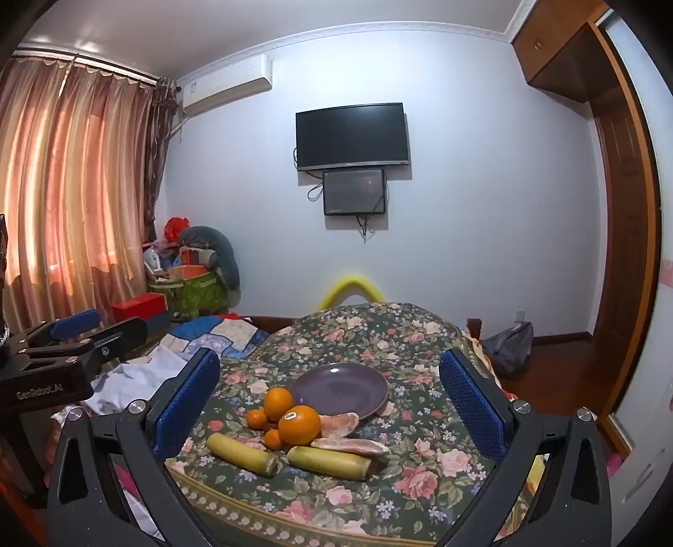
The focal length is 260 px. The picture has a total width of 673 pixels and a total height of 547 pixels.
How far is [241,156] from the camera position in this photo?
5.753 ft

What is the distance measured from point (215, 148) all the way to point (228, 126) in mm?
215

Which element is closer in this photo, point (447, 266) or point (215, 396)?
point (215, 396)

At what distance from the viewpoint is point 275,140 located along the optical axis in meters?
1.672

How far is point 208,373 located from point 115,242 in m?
2.014

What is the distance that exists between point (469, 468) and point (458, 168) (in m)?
1.668

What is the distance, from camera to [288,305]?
6.283 feet

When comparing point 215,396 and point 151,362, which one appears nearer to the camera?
point 215,396

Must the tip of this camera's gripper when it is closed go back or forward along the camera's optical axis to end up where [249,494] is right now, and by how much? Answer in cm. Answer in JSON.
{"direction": "forward", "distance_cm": 11.0}

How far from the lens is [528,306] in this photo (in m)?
1.507

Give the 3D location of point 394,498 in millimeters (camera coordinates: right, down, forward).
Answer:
(82, 273, 231)

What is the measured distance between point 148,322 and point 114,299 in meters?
0.758

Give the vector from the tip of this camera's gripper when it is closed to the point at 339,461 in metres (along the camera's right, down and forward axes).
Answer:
(0.013, 0.206, 0.155)

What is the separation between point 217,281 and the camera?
1.855m

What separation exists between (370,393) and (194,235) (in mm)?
1791

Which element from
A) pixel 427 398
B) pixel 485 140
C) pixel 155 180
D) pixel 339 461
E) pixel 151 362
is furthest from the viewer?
pixel 155 180

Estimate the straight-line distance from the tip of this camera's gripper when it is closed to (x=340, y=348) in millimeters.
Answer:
668

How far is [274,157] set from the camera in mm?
1701

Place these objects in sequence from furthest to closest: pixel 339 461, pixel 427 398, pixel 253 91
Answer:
pixel 253 91 > pixel 427 398 > pixel 339 461

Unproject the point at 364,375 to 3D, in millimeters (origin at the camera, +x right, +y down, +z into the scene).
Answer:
(76, 206, 529)

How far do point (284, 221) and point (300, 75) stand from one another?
116.1 centimetres

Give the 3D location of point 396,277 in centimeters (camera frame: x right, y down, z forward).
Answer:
(44.9, -1.2, 169.7)

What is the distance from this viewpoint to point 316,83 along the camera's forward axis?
150.5 cm

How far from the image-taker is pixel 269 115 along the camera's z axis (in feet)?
5.371

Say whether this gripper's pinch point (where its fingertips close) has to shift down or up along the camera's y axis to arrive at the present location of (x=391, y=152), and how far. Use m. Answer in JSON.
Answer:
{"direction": "up", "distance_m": 0.832}

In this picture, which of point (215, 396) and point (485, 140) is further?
point (485, 140)

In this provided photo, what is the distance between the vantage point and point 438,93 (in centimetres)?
133.1
